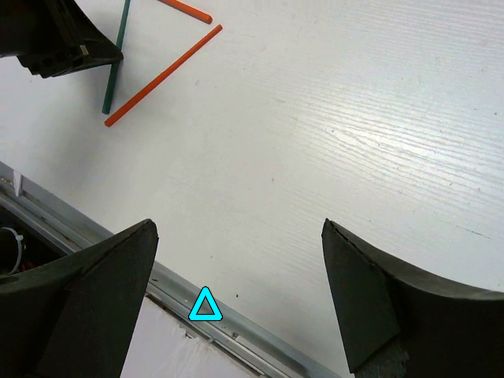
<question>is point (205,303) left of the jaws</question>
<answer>Yes</answer>
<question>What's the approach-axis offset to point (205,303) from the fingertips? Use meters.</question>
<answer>Around 0.03 m</answer>
